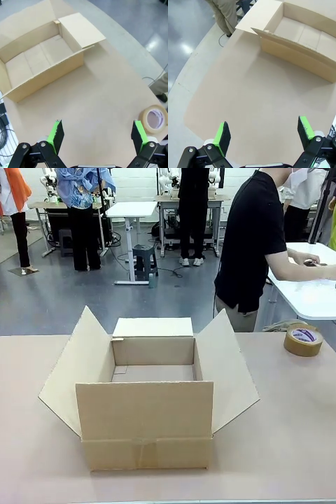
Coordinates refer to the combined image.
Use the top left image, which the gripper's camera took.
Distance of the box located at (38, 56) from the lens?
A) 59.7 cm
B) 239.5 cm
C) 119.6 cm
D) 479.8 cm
A
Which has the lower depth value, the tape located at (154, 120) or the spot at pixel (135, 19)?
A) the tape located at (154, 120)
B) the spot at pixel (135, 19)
A
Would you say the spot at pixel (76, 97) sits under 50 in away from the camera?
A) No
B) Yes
B
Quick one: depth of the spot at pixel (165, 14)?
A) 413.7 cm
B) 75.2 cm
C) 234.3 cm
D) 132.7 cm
C
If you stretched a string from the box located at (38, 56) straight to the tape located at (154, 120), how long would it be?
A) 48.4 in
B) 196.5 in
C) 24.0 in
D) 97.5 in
C
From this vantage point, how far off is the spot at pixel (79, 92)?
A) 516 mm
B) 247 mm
A
